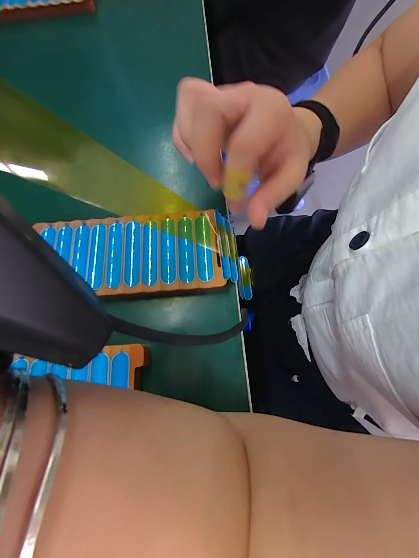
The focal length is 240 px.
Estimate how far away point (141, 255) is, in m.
0.199
